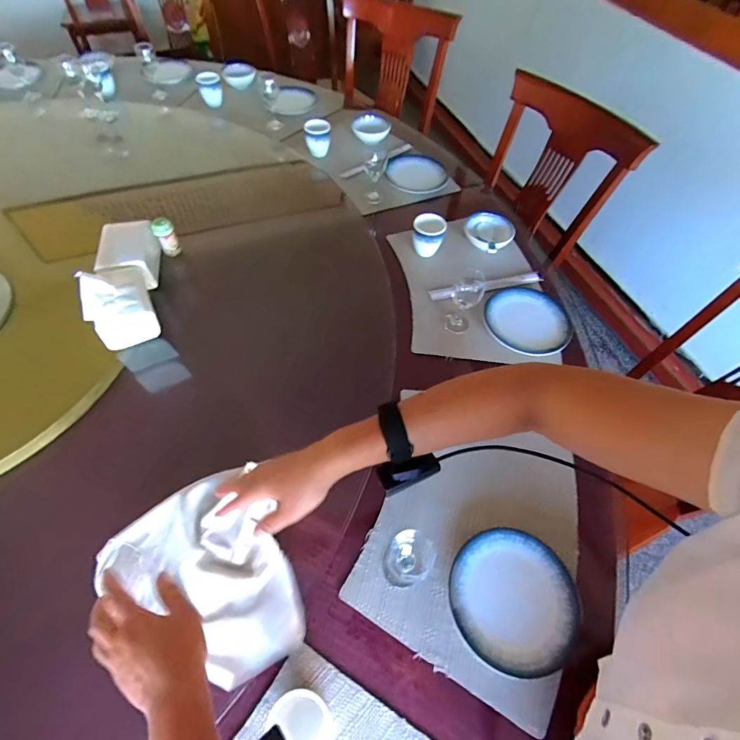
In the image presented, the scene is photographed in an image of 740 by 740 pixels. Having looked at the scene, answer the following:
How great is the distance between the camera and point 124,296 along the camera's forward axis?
70.0cm

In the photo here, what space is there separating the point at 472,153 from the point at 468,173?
4.051ft

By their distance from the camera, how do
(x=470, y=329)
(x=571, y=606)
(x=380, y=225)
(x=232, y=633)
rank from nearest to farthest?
(x=232, y=633) → (x=571, y=606) → (x=470, y=329) → (x=380, y=225)

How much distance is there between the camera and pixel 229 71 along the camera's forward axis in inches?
50.54

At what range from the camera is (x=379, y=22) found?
1.386 metres

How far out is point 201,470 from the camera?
78.8 cm

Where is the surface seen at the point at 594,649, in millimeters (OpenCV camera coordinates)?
(391, 487, 700)

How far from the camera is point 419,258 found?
36.65 inches

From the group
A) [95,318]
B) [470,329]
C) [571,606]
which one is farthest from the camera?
[470,329]

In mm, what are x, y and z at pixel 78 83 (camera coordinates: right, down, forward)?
(-817, -805, 1127)

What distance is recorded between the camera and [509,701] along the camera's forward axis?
501 mm

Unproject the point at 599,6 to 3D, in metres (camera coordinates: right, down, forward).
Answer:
(0.957, -1.517, 1.677)

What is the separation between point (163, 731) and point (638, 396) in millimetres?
467

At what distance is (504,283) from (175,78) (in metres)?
1.289

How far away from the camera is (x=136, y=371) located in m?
0.775

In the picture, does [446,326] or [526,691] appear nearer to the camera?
[526,691]

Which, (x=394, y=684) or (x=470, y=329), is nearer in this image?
(x=394, y=684)

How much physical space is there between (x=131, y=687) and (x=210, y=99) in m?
1.482

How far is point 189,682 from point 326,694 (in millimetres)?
226

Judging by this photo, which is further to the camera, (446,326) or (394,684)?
(446,326)

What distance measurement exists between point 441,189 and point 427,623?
3.259 feet

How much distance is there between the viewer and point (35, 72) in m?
1.398

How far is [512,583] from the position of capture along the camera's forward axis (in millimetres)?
571
